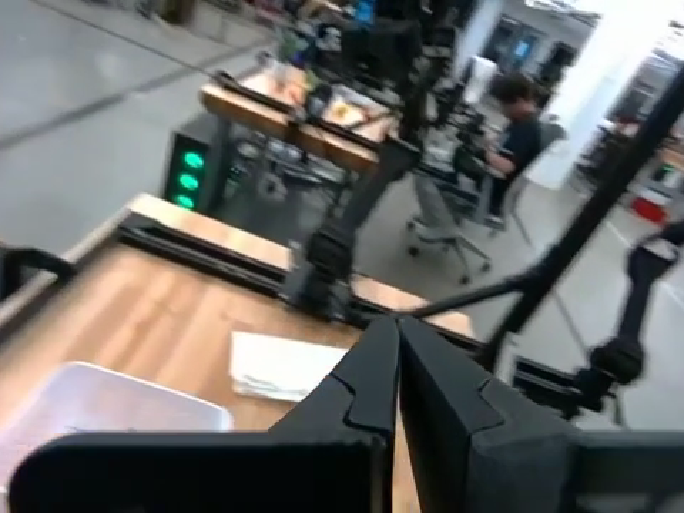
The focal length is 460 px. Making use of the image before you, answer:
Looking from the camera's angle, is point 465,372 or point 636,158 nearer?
point 465,372

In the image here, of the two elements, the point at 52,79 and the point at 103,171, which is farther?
the point at 52,79

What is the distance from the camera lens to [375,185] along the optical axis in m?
0.775

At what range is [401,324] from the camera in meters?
0.099

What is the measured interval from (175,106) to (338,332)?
140.60 inches

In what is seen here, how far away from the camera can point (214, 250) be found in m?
0.897

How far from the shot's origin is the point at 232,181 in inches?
104.77

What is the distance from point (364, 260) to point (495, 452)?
2782 millimetres

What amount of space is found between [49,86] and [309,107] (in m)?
2.432

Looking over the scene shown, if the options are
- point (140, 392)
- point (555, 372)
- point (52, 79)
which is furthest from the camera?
point (52, 79)

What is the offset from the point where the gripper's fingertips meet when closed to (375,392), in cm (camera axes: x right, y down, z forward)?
(-1.0, 0.0, -4.1)

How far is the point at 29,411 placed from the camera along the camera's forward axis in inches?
18.01

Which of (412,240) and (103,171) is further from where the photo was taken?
(412,240)

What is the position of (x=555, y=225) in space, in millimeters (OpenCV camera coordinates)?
(2128, -306, 4510)

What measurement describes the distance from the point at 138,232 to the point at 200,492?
0.895m

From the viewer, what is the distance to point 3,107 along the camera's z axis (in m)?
2.838

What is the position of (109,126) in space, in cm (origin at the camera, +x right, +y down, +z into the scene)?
(-154.5, -86.6, 312.6)

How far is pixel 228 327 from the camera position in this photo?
759 millimetres

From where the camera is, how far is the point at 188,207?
2374mm

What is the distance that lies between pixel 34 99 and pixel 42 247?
5.364 ft

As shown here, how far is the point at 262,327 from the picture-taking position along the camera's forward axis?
78.8cm

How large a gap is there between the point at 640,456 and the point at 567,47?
5542 millimetres

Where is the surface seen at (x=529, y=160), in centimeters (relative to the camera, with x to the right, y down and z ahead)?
(113.9, -58.4, 275.5)

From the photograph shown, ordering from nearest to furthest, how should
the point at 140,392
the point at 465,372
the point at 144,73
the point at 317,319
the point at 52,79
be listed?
the point at 465,372 → the point at 140,392 → the point at 317,319 → the point at 52,79 → the point at 144,73

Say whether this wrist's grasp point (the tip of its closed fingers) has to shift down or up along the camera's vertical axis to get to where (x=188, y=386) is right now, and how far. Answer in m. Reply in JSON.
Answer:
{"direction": "down", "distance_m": 0.158}

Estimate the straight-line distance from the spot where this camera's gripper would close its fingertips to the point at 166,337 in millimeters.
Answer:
657

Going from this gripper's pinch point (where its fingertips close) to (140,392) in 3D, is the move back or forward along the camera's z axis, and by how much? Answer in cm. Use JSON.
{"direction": "forward", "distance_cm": 41.9}
